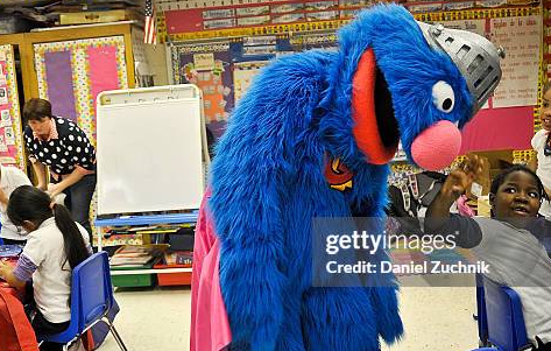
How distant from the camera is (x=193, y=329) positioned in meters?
1.39

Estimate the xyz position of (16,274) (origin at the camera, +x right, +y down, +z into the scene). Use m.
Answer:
(-1.05, 0.40, 2.30)

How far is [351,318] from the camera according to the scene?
1.34 meters

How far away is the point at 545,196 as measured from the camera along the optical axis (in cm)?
217

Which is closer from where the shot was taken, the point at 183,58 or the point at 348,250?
the point at 348,250

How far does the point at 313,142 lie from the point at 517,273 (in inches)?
39.5

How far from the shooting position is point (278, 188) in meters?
1.31

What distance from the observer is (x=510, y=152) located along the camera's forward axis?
4812 millimetres

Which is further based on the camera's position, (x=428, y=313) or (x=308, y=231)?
(x=428, y=313)

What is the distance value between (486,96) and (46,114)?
9.57 feet

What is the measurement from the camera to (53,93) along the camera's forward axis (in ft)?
14.8

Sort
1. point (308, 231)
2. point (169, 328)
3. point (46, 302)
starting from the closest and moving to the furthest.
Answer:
point (308, 231), point (46, 302), point (169, 328)

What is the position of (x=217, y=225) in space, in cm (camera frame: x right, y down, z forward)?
(-13, 11, 132)

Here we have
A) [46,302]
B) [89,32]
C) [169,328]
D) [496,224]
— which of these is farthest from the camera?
[89,32]

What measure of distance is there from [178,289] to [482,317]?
7.73 ft

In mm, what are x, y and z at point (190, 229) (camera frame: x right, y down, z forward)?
(-610, 384, 4112)

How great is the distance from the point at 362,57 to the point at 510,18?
3.97m

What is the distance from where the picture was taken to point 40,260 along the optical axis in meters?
2.29

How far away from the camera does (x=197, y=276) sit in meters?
1.44

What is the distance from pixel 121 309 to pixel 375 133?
2.96 m

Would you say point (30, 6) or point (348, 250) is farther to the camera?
point (30, 6)

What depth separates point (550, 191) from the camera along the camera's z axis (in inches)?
109

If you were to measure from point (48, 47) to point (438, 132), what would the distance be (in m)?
3.98
